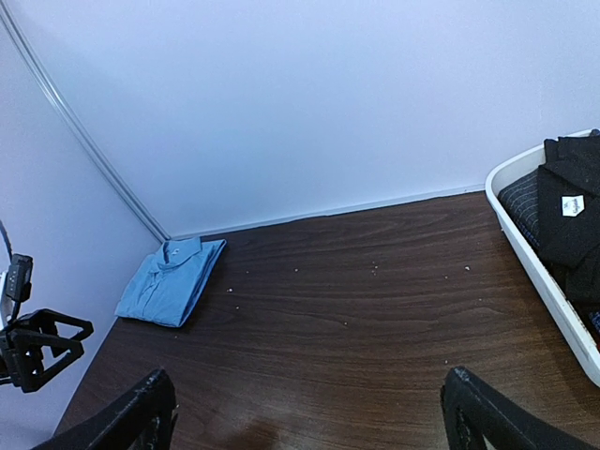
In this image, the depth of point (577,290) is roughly 21 centimetres.
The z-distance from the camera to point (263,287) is 55 centimetres.
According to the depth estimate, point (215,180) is 69 centimetres from the camera.
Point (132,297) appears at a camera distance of 67 centimetres.
